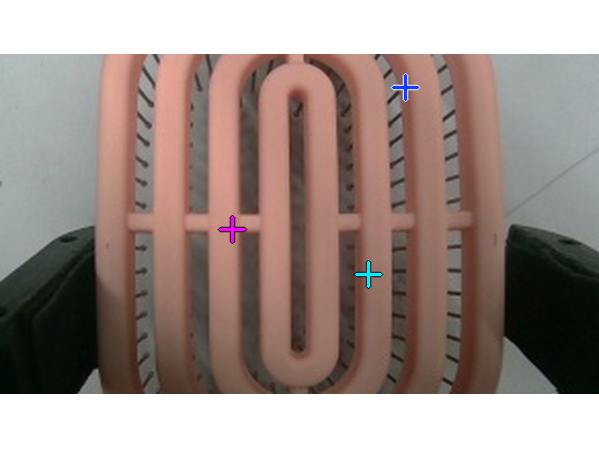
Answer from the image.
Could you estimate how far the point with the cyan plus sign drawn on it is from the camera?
7.5 centimeters

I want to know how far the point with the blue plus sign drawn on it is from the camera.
7.9 centimeters

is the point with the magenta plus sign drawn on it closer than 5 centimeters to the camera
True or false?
false

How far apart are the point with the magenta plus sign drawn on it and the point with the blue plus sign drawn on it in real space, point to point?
3.9 centimeters

